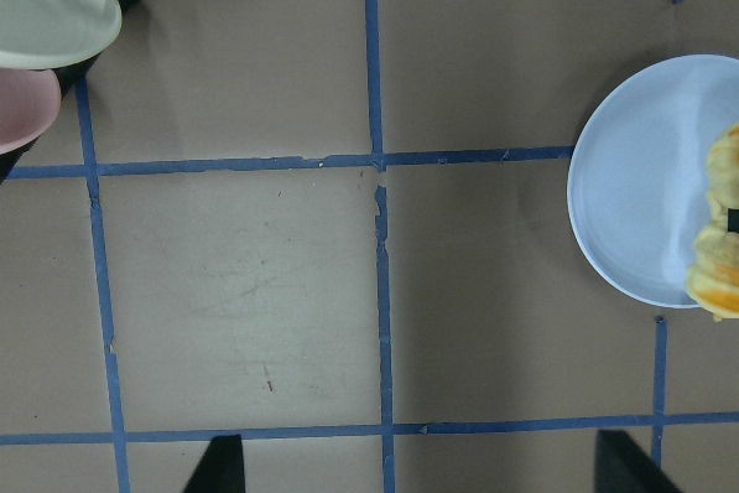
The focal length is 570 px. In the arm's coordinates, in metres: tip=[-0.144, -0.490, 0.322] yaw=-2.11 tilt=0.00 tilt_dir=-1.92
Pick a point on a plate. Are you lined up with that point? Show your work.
Plate: at (636, 181)
Spot straight below the gripper: (386, 263)
Offset right in the image ≈ 0.209 m
Offset up in the image ≈ 0.065 m
Image right, in the arm's axes = (cos(yaw), sin(yaw)) = (cos(-2.11), sin(-2.11)) = (-0.513, -0.858)
Image up, in the arm's axes = (-sin(yaw), cos(yaw)) = (0.858, -0.513)
Move = offset right × image right + offset up × image up = 0.209 × (-0.513, -0.858) + 0.065 × (0.858, -0.513) = (-0.051, -0.213) m
New position = tip + move = (-0.144, -0.490) + (-0.051, -0.213) = (-0.195, -0.703) m
Distance to move = √((-0.051)² + (-0.213)²) = 0.219 m
Lined up (within 0.02 m)? 0.219 ≥ 0.02, so no
